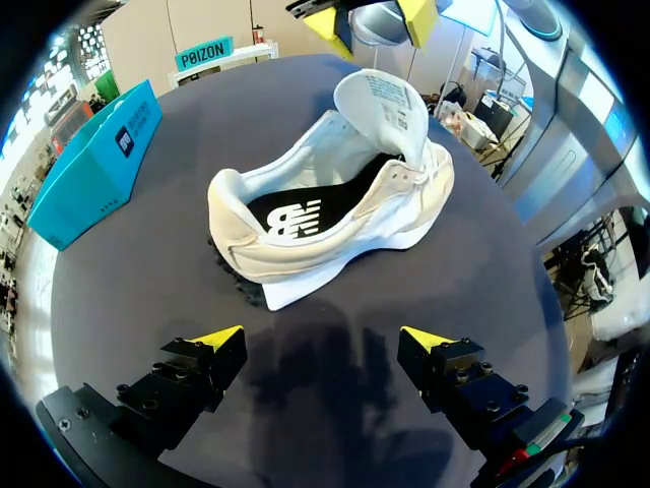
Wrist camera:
depth order the spot at pixel (285, 416) vs the spot at pixel (469, 118) - farther: The spot at pixel (469, 118)
farther one between the spot at pixel (499, 296) and the spot at pixel (424, 405): The spot at pixel (499, 296)
the spot at pixel (290, 67) observed depth: 51.4 cm
the spot at pixel (196, 190) distance from viewpoint: 25.9 cm
